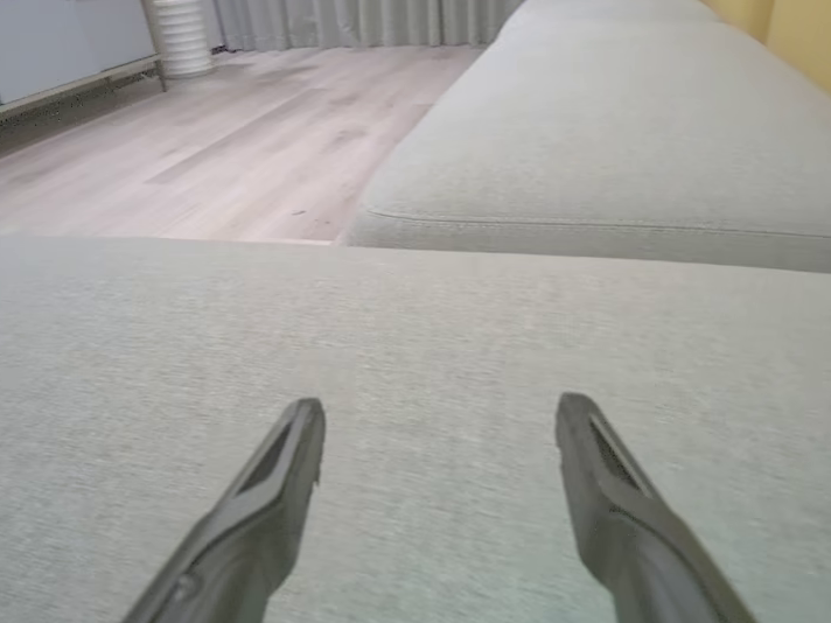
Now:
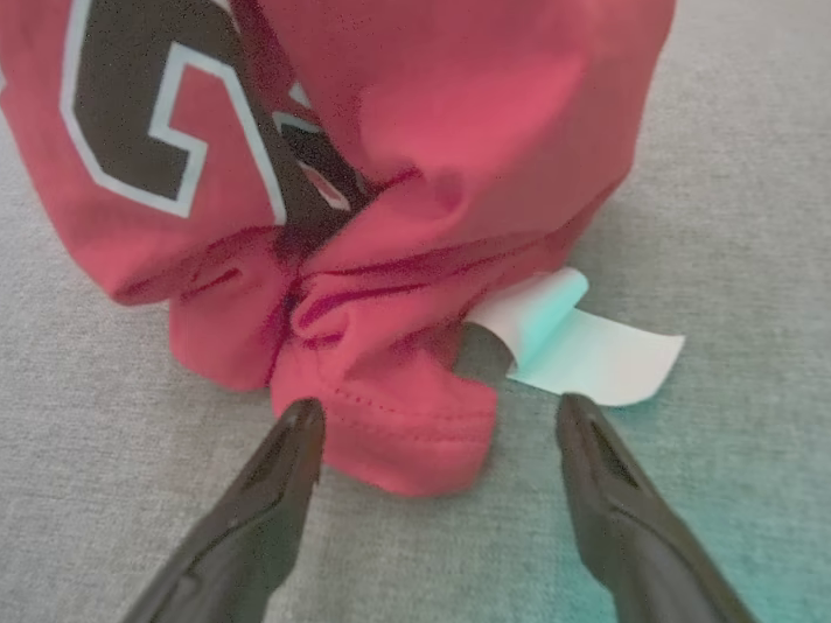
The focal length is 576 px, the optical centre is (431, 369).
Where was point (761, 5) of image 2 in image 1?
[762, 316]
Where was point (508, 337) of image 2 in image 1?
out of view
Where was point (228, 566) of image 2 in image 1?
on the gripper
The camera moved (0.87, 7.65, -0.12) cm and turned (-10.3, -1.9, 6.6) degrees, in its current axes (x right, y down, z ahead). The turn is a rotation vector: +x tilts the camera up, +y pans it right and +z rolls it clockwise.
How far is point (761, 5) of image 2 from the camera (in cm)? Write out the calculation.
In image 1: (762, 316)
Lens distortion: too large to triangulate
Depth ~ 25.9 cm
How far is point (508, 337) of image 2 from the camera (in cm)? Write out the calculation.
In image 1: out of view, so can't triangulate
Depth ~ 12.8 cm
